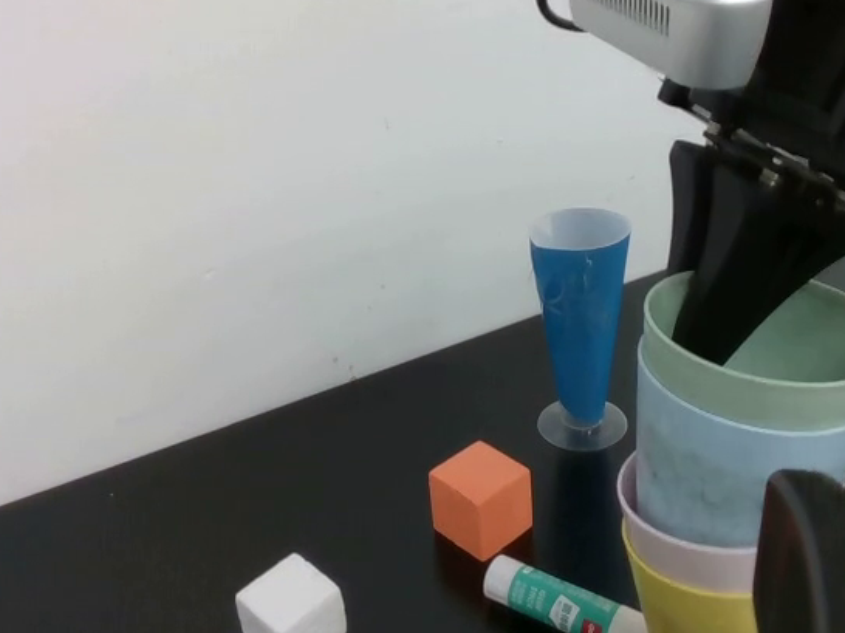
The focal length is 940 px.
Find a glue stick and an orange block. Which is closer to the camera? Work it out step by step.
Glue stick: at (573, 610), depth ≈ 40.1 cm
Orange block: at (480, 489), depth ≈ 45.0 cm
Compare the depths: 40.1 < 45.0
Closer: glue stick
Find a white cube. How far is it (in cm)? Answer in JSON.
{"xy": [291, 610], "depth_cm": 40.6}
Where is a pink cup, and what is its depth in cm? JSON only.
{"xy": [700, 567], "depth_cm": 29.1}
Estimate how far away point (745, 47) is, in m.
0.220
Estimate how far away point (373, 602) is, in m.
0.443
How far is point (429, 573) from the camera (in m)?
0.458
